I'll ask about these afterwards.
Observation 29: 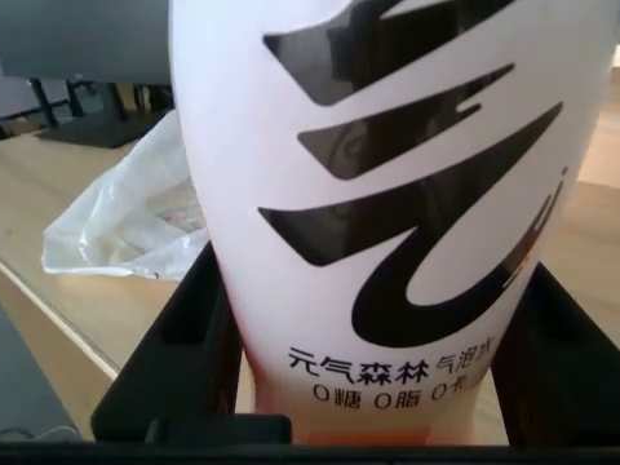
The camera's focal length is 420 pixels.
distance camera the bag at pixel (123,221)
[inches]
19.9 inches.
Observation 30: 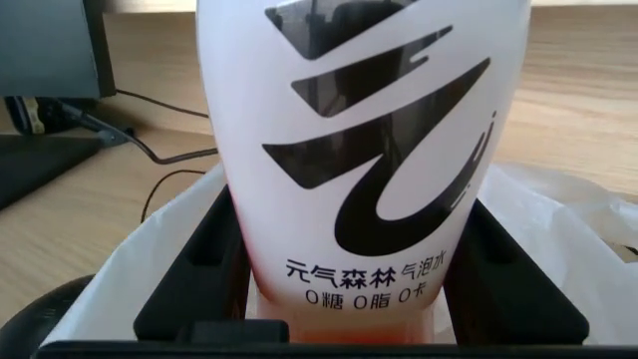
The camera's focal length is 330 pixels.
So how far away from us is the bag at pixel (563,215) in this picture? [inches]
6.6 inches.
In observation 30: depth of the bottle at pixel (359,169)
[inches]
2.4 inches.
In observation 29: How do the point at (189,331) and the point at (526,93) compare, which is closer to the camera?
The point at (526,93).
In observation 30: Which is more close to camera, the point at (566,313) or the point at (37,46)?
The point at (566,313).
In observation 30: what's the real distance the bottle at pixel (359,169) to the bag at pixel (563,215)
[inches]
6.3 inches.
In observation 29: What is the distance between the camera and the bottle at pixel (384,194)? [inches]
2.2 inches.
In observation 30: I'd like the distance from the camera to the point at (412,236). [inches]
2.8 inches.
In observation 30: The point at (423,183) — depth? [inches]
2.5 inches.
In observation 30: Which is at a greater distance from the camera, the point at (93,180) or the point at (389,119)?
The point at (93,180).
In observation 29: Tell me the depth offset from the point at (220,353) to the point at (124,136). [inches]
29.8 inches.
